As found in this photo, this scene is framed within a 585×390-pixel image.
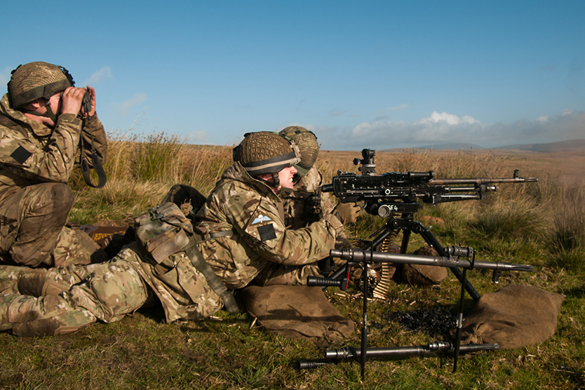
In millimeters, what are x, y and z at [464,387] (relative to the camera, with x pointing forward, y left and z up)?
(2944, -1270, -1420)

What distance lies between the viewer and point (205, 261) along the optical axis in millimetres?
3890

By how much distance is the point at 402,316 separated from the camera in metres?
4.18

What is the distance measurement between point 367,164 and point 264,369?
2513 millimetres

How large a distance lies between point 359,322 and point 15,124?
4.09m

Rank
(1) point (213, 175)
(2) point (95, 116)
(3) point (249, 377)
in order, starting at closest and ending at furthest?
(3) point (249, 377), (2) point (95, 116), (1) point (213, 175)

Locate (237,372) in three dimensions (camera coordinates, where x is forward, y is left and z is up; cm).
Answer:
(304, 41, -134)

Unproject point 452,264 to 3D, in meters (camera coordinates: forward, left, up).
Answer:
(2.83, -1.13, -0.49)

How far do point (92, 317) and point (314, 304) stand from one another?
2.02m

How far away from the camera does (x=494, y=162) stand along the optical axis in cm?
1221

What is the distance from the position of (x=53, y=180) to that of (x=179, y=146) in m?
6.16

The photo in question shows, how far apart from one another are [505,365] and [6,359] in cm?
390

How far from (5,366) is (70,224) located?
101 inches

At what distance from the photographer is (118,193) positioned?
763 centimetres

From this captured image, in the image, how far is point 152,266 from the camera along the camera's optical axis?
3.81 m

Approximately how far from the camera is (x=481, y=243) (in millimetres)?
6709

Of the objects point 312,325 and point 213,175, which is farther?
point 213,175

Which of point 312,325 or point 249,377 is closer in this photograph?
point 249,377

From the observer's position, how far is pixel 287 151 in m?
3.94

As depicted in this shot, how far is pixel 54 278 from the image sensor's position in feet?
12.4

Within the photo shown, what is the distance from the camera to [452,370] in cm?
315

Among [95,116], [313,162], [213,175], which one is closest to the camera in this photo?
[95,116]

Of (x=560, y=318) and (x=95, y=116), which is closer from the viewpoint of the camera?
(x=560, y=318)
